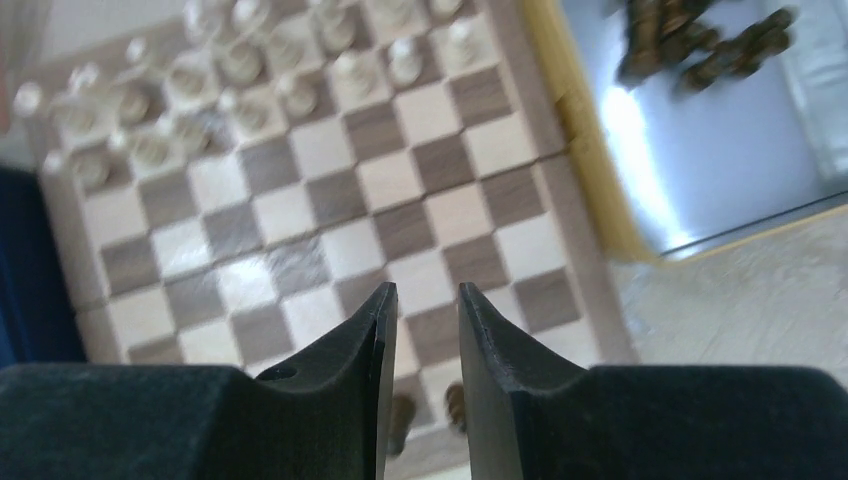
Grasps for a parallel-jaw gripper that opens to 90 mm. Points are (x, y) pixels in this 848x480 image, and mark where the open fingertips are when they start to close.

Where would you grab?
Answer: [[383, 76], [426, 56]]

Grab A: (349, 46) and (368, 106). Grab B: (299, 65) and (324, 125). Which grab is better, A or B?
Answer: A

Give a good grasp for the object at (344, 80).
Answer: [[344, 47], [367, 108]]

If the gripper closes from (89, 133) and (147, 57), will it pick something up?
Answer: No

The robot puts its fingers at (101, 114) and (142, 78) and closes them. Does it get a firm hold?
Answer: Yes

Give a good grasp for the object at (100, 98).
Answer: [[99, 62], [147, 138]]

